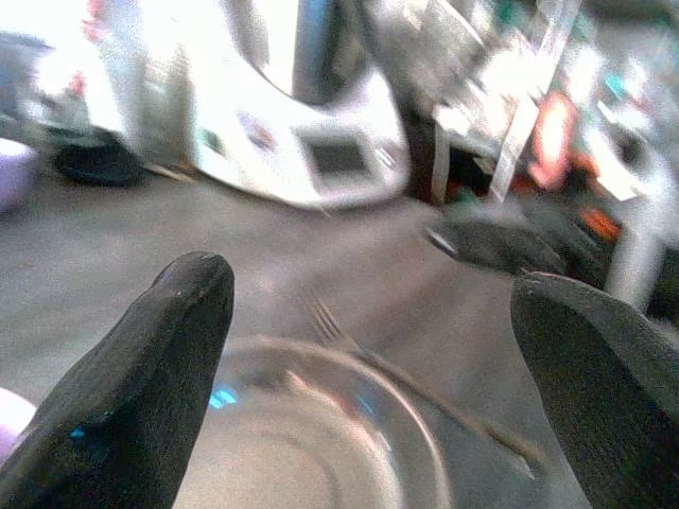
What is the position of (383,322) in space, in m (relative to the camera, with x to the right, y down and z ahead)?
(0.031, 0.056, 0.340)

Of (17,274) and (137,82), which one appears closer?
(17,274)

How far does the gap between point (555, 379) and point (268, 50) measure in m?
0.583

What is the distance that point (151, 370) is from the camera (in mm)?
61

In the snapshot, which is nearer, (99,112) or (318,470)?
(318,470)

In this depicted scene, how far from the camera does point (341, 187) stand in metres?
0.562

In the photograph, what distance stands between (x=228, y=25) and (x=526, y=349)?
55.8 cm

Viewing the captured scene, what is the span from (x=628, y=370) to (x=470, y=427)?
0.204 meters

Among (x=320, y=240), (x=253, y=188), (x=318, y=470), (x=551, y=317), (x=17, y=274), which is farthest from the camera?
(x=253, y=188)

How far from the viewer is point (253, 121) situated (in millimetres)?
512

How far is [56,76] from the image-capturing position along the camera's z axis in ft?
1.679

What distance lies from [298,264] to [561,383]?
1.136ft

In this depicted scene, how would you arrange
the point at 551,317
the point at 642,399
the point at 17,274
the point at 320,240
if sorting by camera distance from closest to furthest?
the point at 642,399 < the point at 551,317 < the point at 17,274 < the point at 320,240

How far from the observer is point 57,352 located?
10.36 inches

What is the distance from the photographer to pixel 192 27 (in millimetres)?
530

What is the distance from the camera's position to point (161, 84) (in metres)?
0.611

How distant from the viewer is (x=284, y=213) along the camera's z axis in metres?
0.545

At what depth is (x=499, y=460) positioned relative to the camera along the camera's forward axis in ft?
0.752

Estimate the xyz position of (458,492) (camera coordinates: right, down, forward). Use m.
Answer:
(0.056, 0.117, 0.208)

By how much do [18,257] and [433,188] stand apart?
0.722 m

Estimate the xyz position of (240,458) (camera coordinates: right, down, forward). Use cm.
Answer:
(-4.8, 9.6, 19.9)

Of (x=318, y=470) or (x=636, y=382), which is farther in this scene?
(x=318, y=470)

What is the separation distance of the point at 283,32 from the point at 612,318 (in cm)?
59.0
